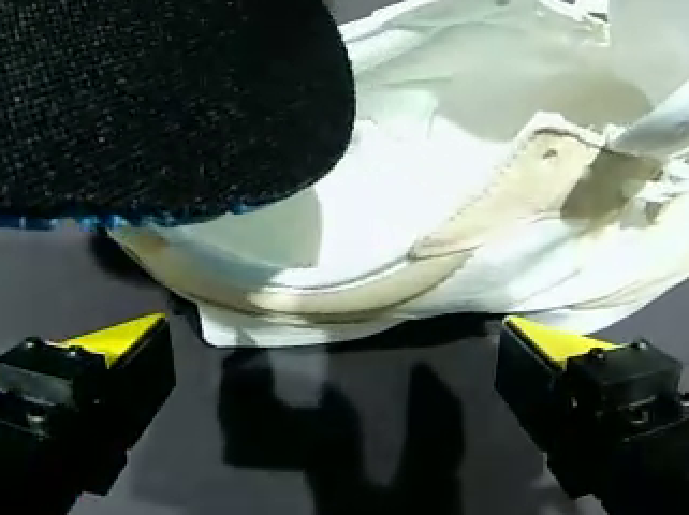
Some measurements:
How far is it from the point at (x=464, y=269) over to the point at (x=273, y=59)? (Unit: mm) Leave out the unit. 69
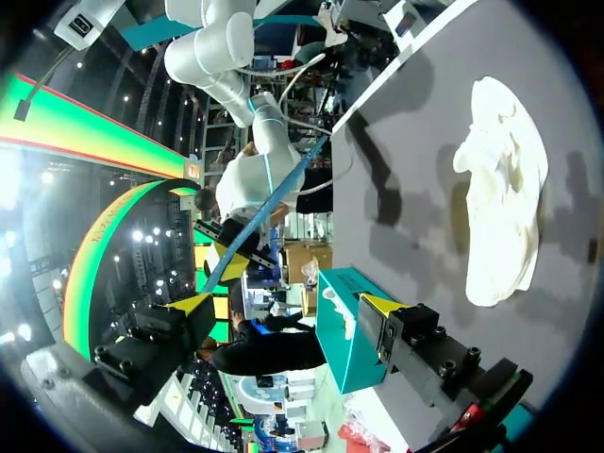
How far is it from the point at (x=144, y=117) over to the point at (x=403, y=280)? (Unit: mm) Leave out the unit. 5877
